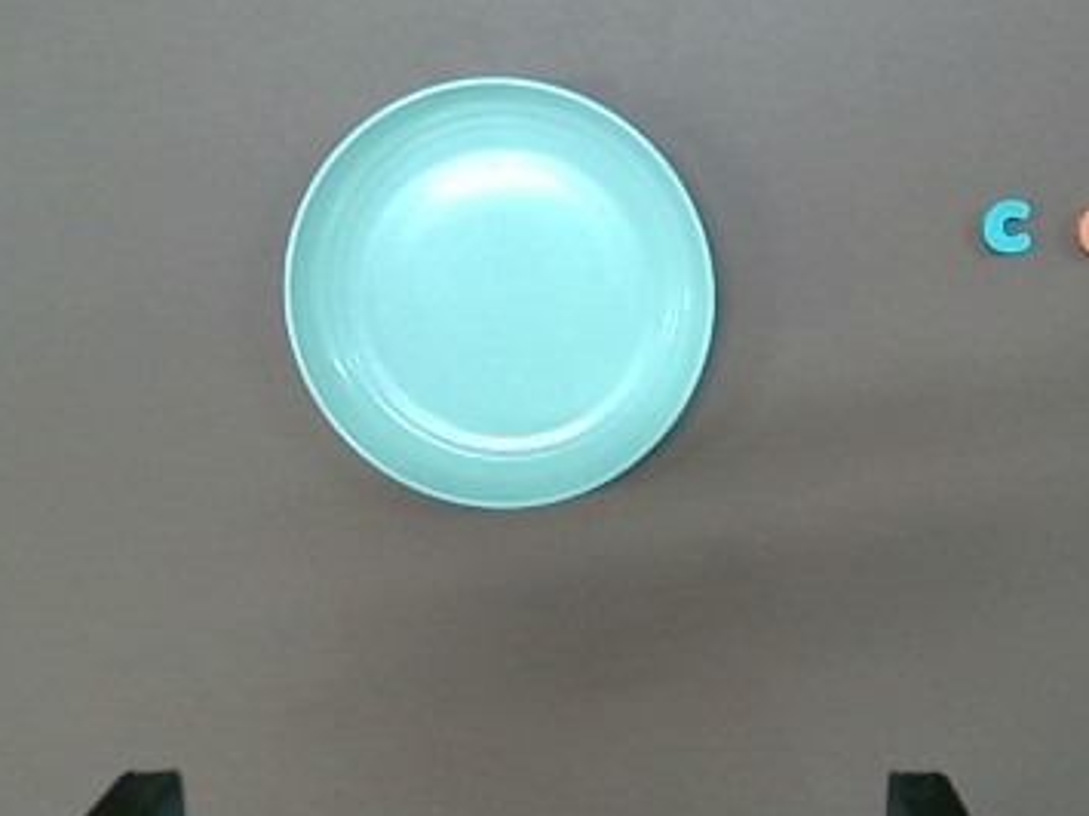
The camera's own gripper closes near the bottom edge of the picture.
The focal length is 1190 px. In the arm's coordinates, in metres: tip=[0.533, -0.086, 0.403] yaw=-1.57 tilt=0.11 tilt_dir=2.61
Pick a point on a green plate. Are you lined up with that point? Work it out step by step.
Green plate: pixel (498, 292)
Where the gripper would land: (639, 327)
Gap right in the image ≈ -0.066 m
Gap up in the image ≈ 0.017 m
Image right, in the arm's axes = (cos(yaw), sin(yaw)) = (cos(-1.57), sin(-1.57)) = (0.001, -1.000)
Image up, in the arm's axes = (-sin(yaw), cos(yaw)) = (1.000, 0.001)
Move = gap right · image right + gap up · image up = -0.066 · (0.001, -1.000) + 0.017 · (1.000, 0.001) = (0.017, 0.066) m
Target = tip + move = (0.533, -0.086) + (0.017, 0.066) = (0.550, -0.020) m
Distance to move = √(0.017² + 0.066²) = 0.068 m
Lined up (within 0.02 m)? 0.068 ≥ 0.02, so no
